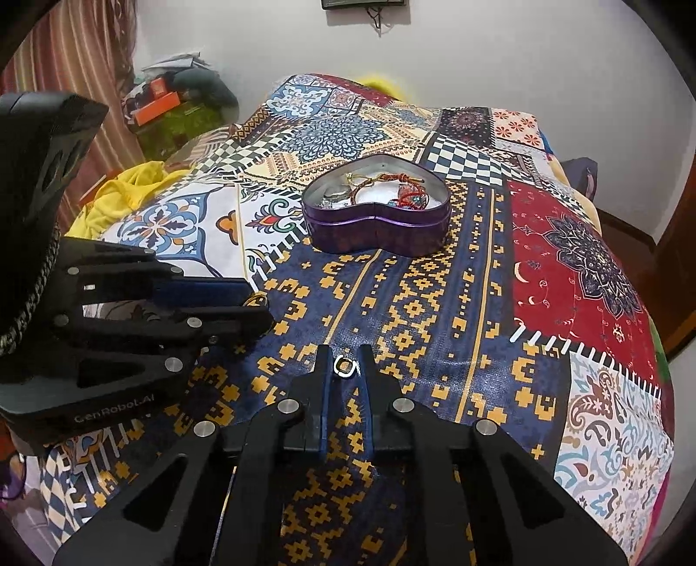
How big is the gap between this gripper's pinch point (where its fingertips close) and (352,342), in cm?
1.2

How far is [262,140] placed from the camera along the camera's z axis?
1.013ft

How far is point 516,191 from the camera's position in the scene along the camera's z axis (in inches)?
8.29

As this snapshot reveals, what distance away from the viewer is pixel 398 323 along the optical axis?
131 millimetres

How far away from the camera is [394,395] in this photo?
0.271 feet

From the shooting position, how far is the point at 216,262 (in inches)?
6.55

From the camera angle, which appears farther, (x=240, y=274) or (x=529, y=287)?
(x=240, y=274)

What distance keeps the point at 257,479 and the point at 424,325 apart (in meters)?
0.102

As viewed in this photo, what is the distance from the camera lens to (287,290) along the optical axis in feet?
0.518

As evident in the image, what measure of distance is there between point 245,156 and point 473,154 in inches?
10.72

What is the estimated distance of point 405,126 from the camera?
304 millimetres

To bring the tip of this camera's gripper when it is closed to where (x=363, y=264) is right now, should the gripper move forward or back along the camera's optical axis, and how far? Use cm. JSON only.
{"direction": "forward", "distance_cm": 3.5}

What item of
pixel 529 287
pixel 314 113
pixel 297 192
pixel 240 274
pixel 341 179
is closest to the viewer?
pixel 529 287

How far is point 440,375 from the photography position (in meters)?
0.109

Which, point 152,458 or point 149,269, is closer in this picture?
point 152,458

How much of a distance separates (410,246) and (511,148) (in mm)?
518

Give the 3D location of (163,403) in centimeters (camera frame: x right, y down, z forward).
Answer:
(-6.1, 4.0, 7.2)

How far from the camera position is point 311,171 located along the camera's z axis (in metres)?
0.256

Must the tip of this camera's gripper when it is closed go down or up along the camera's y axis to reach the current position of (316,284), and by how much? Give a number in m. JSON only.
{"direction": "up", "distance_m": 0.039}

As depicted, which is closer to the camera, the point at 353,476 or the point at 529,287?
the point at 353,476

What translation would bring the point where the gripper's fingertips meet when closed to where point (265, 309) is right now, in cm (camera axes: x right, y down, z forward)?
(-4.0, -2.5, 0.8)

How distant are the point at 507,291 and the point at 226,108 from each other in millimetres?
1915

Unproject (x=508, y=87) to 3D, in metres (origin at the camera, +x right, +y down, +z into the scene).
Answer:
(0.812, -0.963, 0.820)

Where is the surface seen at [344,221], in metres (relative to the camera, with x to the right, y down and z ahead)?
(0.003, -0.041, 0.162)

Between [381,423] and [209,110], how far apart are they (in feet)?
6.203

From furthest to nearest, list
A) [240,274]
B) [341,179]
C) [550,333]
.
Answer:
1. [341,179]
2. [240,274]
3. [550,333]

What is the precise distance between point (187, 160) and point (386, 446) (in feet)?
3.993
